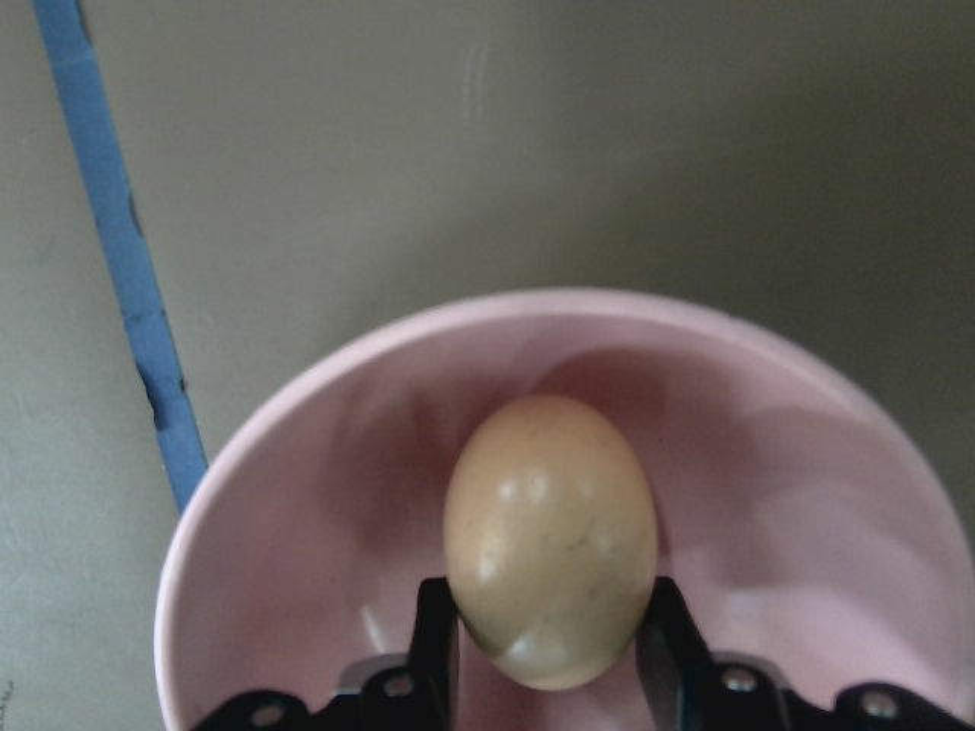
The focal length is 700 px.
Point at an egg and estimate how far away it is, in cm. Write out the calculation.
Location: (550, 517)
Edge pixels: (550, 396), (550, 689)
Apparent size = 689 - 396 = 293 px
Physical size ~ 5.8 cm
Depth = focal length * physical size / apparent size = 700 * 5.8 / 293 = 13.9 cm
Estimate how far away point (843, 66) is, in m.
0.140
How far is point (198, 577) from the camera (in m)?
0.119
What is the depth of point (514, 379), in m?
0.142
